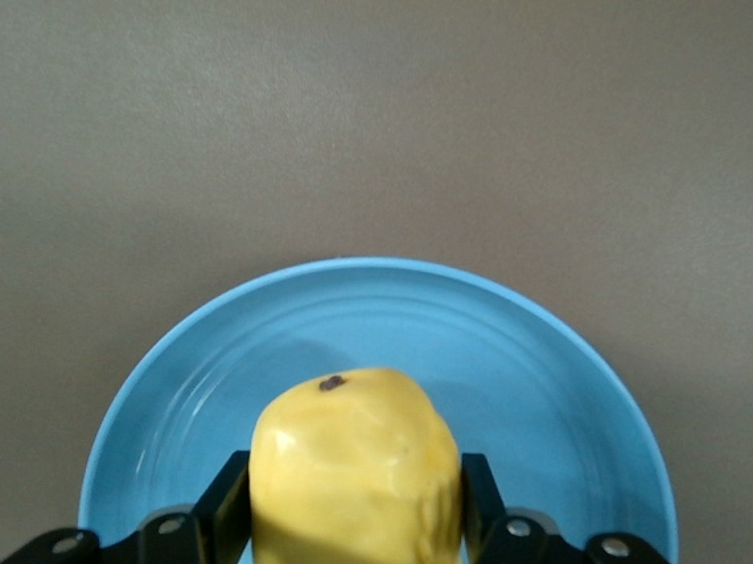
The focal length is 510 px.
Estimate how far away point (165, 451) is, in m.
0.18
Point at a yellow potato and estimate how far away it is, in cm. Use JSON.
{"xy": [354, 481], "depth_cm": 12.0}
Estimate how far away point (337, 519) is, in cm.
12.0
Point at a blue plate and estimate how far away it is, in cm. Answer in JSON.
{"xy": [406, 316], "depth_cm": 17.7}
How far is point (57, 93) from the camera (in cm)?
18.5
